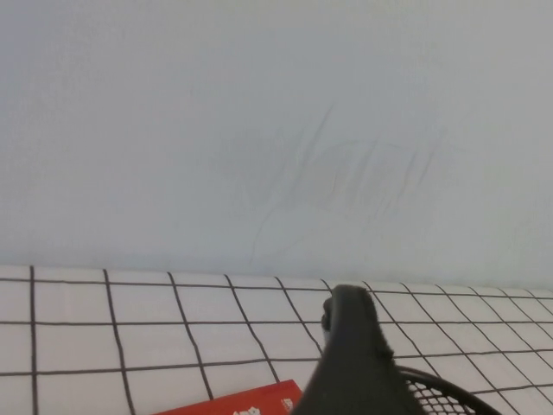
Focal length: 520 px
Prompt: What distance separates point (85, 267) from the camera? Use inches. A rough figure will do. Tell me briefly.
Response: Close to 15 in.

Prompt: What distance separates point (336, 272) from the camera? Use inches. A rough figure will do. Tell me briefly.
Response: Close to 19 in.

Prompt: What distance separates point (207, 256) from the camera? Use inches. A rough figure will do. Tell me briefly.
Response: Close to 17 in.

